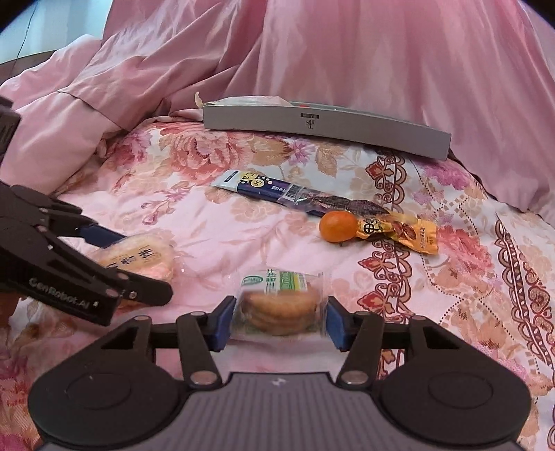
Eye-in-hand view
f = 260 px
Is the gold-wrapped snack closer to the image's left edge than to its right edge?
[A] yes
[B] no
[B] no
Shove the cracker toward the small orange fruit @ (338,225): does it go right or left in this picture?
[A] left
[B] right
[B] right
If a plate must go to the right of both the small orange fruit @ (338,225) and the cracker in the image, which one must it go beside, the cracker or the small orange fruit @ (338,225)?
[A] the small orange fruit
[B] the cracker
[A] the small orange fruit
Should a person facing the camera turn right to look at the gold-wrapped snack?
[A] no
[B] yes
[A] no
